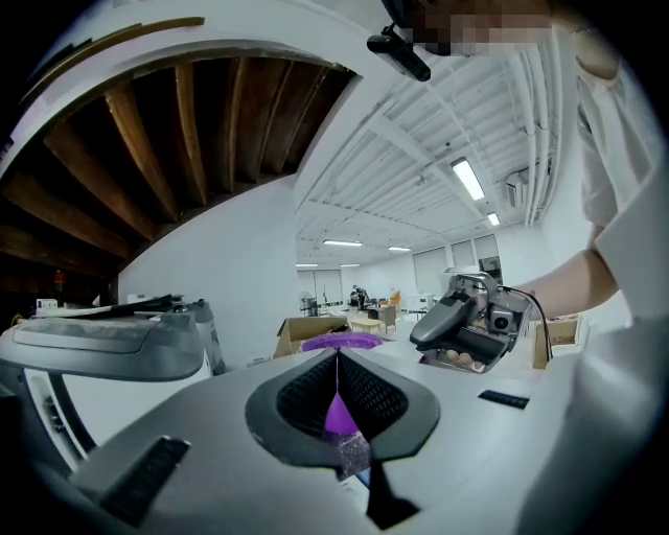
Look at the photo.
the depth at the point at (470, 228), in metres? 3.527
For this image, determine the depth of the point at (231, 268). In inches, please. 51.3
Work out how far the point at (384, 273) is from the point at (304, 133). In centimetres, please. 477.6
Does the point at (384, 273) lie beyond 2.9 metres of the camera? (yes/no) yes
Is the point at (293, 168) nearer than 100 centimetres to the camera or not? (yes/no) no
